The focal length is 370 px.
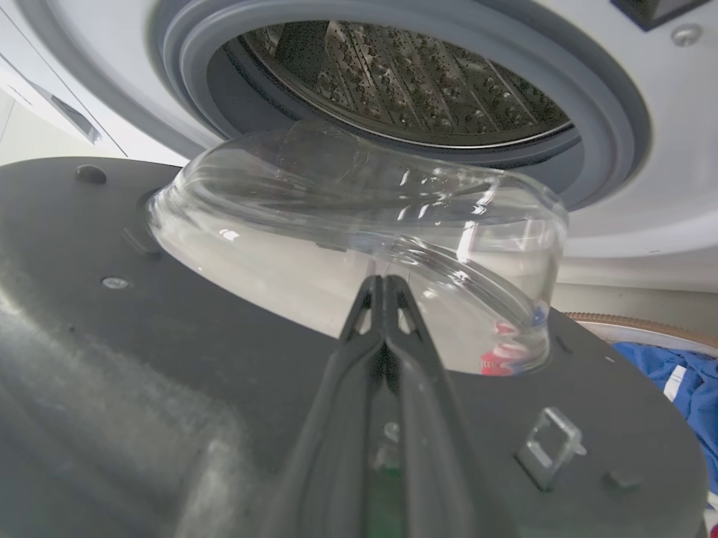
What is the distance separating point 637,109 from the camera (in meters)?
0.17

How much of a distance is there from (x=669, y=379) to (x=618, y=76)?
0.43 metres

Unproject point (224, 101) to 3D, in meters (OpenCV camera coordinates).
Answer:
(-0.112, -0.140, 0.312)

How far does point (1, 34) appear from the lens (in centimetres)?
21.7

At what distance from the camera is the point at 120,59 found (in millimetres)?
246

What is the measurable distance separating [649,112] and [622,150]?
0.128 ft

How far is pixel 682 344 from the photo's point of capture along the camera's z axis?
1.217 ft

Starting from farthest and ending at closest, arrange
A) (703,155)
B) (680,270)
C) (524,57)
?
(680,270) > (703,155) > (524,57)

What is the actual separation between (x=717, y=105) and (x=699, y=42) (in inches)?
1.68

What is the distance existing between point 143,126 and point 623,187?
1.322 feet

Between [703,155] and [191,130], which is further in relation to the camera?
[191,130]

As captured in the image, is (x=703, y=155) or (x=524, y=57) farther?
(x=703, y=155)

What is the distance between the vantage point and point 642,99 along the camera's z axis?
6.21 inches

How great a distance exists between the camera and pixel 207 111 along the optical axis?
0.30 m

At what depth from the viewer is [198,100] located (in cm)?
28.3

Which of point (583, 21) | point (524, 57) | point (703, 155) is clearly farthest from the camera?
point (703, 155)

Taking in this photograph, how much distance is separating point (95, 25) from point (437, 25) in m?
0.19

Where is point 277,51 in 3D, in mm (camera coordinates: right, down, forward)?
(-87, -233, 397)

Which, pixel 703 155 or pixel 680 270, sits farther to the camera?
pixel 680 270

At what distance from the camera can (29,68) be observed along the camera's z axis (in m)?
0.26

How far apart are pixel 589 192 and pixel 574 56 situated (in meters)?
0.15

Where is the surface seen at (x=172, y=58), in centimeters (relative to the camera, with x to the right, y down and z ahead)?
(-11.4, -12.8, 22.7)

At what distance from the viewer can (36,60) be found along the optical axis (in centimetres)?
24.6
